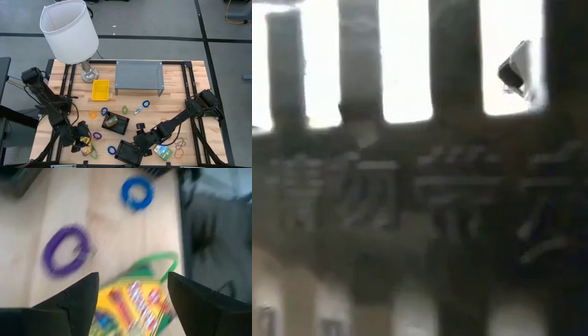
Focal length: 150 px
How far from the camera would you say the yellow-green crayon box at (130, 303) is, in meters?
0.156 metres
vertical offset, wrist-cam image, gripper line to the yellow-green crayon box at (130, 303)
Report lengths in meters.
down: 0.047 metres
